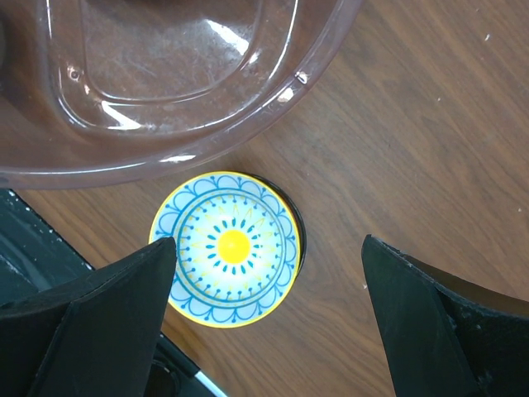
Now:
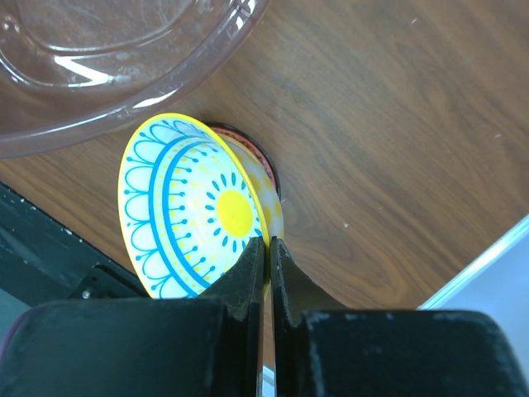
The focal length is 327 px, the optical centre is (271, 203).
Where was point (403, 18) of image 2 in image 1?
[429, 96]
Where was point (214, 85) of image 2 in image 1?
[249, 140]
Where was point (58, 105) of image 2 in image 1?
[102, 145]
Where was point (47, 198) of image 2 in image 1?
[74, 231]
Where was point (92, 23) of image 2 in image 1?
[147, 78]
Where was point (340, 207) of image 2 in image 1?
[360, 267]
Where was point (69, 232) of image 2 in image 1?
[89, 267]
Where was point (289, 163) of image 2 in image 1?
[313, 219]
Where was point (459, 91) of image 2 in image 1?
[481, 165]
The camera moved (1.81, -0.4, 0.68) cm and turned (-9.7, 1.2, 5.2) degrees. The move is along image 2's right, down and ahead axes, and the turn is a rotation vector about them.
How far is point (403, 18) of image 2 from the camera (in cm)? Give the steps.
Match in image 1: (429, 96)
Lens distortion: small
Without the rotation = (429, 96) rotated by (9.7, -1.2, -5.2) degrees = (419, 17)
Parallax in x = 419 - 403 = 16 px
Pixels from centre = 419 - 271 = 148 px
Depth = (focal length · move right - pixels from centre · move ahead) / parallax = (327 · 1.81 - 148 · 0.68) / 16 = (591.87 - 100.64) / 16 = 491.23 / 16 = 30.7 cm
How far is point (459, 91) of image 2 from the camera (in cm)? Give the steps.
Match in image 1: (481, 165)
Lens distortion: small
Without the rotation = (481, 165) rotated by (9.7, -1.2, -5.2) degrees = (473, 89)
Parallax in x = 473 - 459 = 14 px
Pixels from centre = 473 - 271 = 202 px
Depth = (focal length · move right - pixels from centre · move ahead) / parallax = (327 · 1.81 - 202 · 0.68) / 14 = (591.87 - 137.36) / 14 = 454.51 / 14 = 32.5 cm
